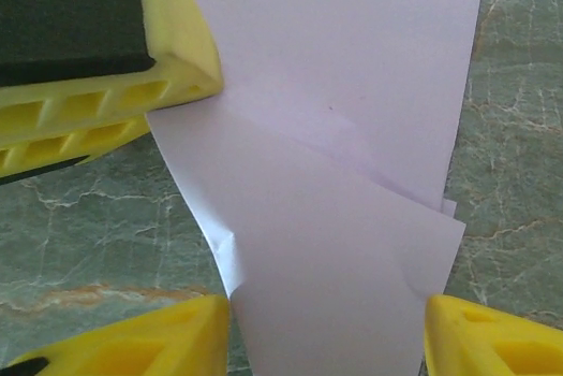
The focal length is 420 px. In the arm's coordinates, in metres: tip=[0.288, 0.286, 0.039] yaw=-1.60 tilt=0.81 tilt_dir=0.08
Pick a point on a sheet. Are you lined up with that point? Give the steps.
Sheet: pixel (327, 316)
Going straight down, the gripper lands at: (336, 314)
Gap right in the picture ≈ -0.003 m
Gap up in the picture ≈ -0.001 m
Picture right, in the arm's axes = (cos(yaw), sin(yaw)) = (cos(-1.60), sin(-1.60)) = (-0.029, -1.000)
Picture up, in the arm's axes = (-sin(yaw), cos(yaw)) = (1.000, -0.029)
Move = gap right · picture right + gap up · picture up = -0.003 · (-0.029, -1.000) + (-0.001) · (1.000, -0.029) = (-0.001, 0.003) m
Target = tip + move = (0.288, 0.286) + (-0.001, 0.003) = (0.287, 0.289) m
Length of the move = √((-0.001)² + 0.003²) = 0.003 m
Lined up (within 0.02 m)? 0.003 < 0.02, so yes
